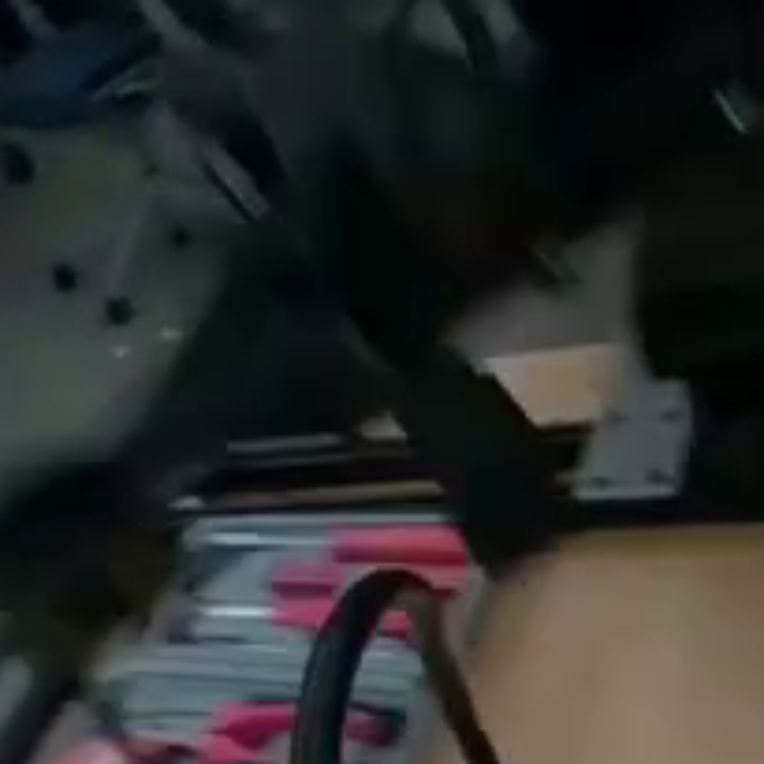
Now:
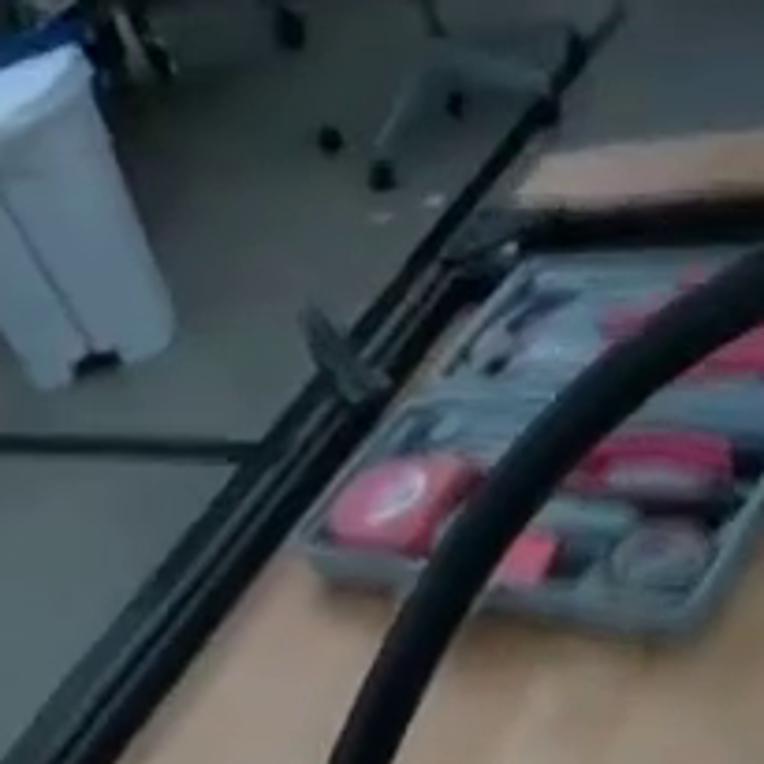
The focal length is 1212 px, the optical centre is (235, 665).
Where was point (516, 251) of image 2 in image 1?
[193, 504]
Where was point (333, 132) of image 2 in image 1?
[67, 269]
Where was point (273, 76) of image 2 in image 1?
[5, 211]
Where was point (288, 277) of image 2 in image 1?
[38, 416]
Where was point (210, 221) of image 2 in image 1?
out of view
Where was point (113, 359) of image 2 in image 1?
out of view
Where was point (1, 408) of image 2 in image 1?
out of view
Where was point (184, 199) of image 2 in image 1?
out of view
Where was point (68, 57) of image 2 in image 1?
out of view
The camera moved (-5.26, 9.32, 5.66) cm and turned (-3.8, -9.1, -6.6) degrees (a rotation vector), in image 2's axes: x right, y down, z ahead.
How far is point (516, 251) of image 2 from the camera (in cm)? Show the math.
Match in image 1: (193, 504)
Lens distortion: small
With the camera's turn undone = (193, 504) rotated by (3.8, 9.1, 6.6) degrees = (411, 427)
Parallax in y = 427 − 251 = 176 px
Pixels from centre = 427 − 665 = -238 px
Depth = (focal length × move down − pixels from centre × move ahead) ÷ parallax = (1212 × 9.32 − (-238) × 5.66) ÷ 176 = (11295.84 − (-1347.08)) ÷ 176 = 12642.92 ÷ 176 = 71.8 cm
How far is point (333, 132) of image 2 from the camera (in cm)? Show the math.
Match in image 1: (67, 269)
Lens distortion: small
With the camera's turn undone = (67, 269) rotated by (3.8, 9.1, 6.6) degrees = (311, 175)
Parallax in y = 175 − 132 = 43 px
Pixels from centre = 175 − 665 = -490 px
Depth = (focal length × move down − pixels from centre × move ahead) ÷ parallax = (1212 × 9.32 − (-490) × 5.66) ÷ 43 = (11295.84 − (-2773.4)) ÷ 43 = 14069.24 ÷ 43 = 327.2 cm
